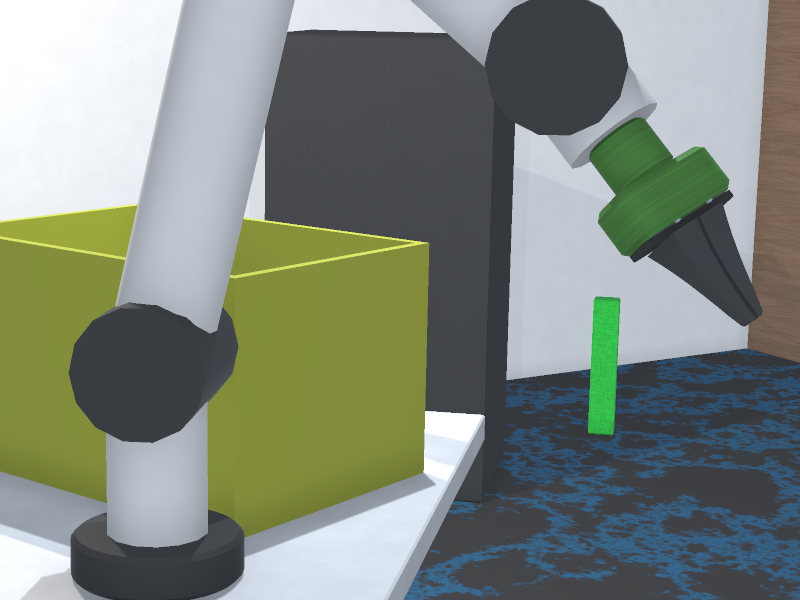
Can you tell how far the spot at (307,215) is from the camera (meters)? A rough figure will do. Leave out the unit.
3.6
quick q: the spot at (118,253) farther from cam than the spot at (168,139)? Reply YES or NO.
YES
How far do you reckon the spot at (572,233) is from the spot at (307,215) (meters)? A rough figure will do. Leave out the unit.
1.4
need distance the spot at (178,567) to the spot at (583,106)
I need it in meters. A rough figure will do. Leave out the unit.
0.4
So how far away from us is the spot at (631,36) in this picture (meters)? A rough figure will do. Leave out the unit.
4.9
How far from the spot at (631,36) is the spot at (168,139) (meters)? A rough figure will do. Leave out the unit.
3.8
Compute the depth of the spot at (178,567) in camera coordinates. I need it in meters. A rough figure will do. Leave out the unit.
1.2
